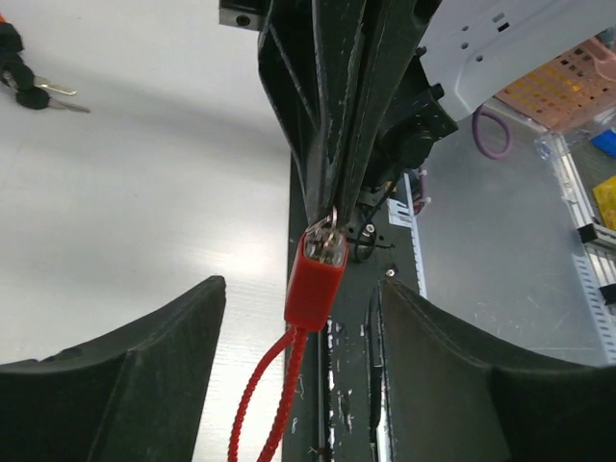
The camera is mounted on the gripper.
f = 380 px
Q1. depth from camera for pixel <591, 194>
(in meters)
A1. about 0.746 m

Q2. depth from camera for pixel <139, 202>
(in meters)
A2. about 0.327 m

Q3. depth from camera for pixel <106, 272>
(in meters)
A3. about 0.292 m

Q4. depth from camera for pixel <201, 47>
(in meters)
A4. about 0.437 m

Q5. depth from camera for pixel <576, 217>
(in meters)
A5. about 0.680 m

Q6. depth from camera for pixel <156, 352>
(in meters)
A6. about 0.082 m

